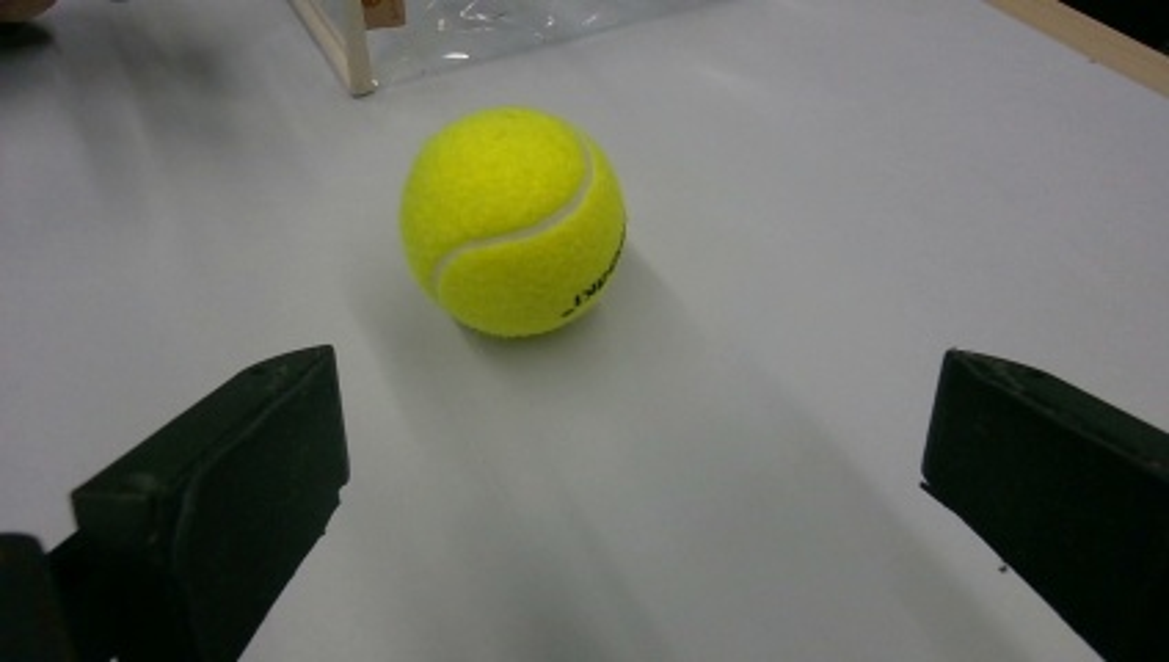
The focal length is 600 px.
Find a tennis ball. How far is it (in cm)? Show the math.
Pixel: (514, 208)
Edge pixels: (512, 108), (512, 335)
Size in pixels = 335 - 108 = 227 px
Real size ≈ 6.2 cm
Depth = focal length · real size / size in pixels = 600 · 6.2 / 227 = 16.4 cm
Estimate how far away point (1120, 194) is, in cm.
25.5
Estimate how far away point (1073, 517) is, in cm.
6.7
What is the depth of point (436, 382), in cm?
18.7
